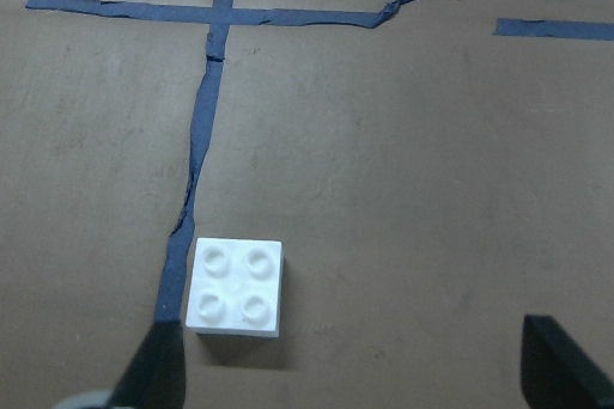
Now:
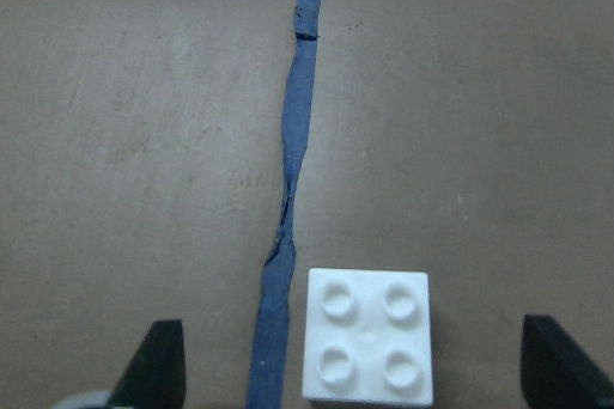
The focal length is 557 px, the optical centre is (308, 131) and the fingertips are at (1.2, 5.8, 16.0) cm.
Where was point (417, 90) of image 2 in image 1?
[296, 105]
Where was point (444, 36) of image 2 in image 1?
[321, 62]
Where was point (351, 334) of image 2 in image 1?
[223, 283]
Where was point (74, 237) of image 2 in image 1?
[23, 212]
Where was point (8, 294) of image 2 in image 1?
out of view
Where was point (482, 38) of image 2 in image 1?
[350, 65]
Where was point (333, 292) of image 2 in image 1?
[212, 254]
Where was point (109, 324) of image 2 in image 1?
[49, 279]
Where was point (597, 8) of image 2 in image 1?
[438, 46]
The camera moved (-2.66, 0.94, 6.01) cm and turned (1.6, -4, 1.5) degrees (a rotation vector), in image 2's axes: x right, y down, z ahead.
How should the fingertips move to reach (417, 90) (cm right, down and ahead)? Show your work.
Same point in image 1: (296, 105)
Lens distortion: small
Corrected for the turn = (296, 105) rotated by (-1.6, 4, -1.5) degrees = (334, 120)
Shift in x = 334 - 417 = -83 px
Pixels from centre = 334 - 308 = 26 px
Depth = (focal length × move right - pixels from centre × move ahead) / shift = (557 × (-2.66) - 26 × 6.01) / (-83) = (-1481.62 - 156.26) / (-83) = -1637.88 / (-83) = 19.7 cm
Right of the camera = (x - centre x) × depth / focal length = (417 - 308) × 19.7 / 557 = 3.9 cm
Down from the camera = (y - centre y) × depth / focal length = (90 - 131) × 19.7 / 557 = -1.5 cm
Offset = (right, down, depth) - fingertips = (3.9, -1.5, 19.7) - (1.2, 5.8, 16.0) = (2.7, -7.3, 3.7) cm
Between the fingers? no
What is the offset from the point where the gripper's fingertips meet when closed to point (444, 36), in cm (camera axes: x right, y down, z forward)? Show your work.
Same point in image 1: (321, 62)
Lens distortion: small
Corrected for the turn = (321, 62) rotated by (-1.6, 4, -1.5) degrees = (358, 77)
Shift in x = 358 - 444 = -86 px
Pixels from centre = 358 - 308 = 50 px
Depth = (focal length × move right - pixels from centre × move ahead) / shift = (557 × (-2.66) - 50 × 6.01) / (-86) = (-1481.62 - 300.5) / (-86) = -1782.12 / (-86) = 20.7 cm
Right of the camera = (x - centre x) × depth / focal length = (444 - 308) × 20.7 / 557 = 5.1 cm
Down from the camera = (y - centre y) × depth / focal length = (36 - 131) × 20.7 / 557 = -3.5 cm
Offset = (right, down, depth) - fingertips = (5.1, -3.5, 20.7) - (1.2, 5.8, 16.0) = (3.9, -9.3, 4.7) cm
Between the fingers? no
